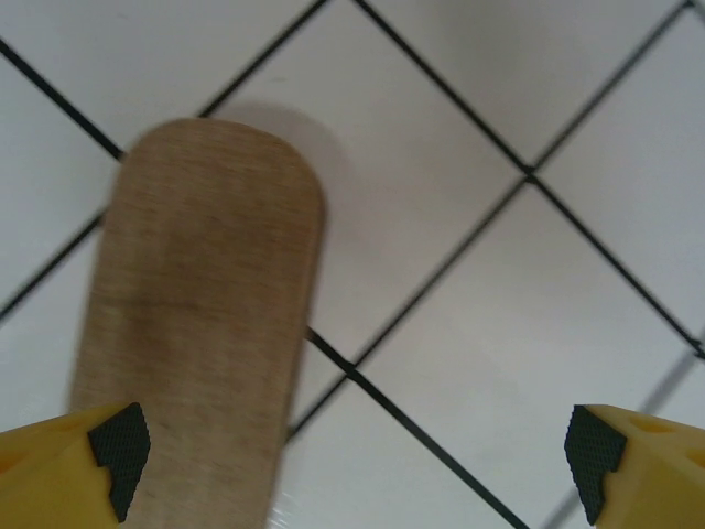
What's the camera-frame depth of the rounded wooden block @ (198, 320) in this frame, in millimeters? Depth: 124 millimeters.
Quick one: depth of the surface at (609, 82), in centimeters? Depth: 16.9 centimeters.
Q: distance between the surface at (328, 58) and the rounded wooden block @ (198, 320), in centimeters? 10.2 centimeters or so.
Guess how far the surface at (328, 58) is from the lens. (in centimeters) Around 15.6 centimeters.
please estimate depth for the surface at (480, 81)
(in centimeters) I'd estimate 16.3 centimeters.
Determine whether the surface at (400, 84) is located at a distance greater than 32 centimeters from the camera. No
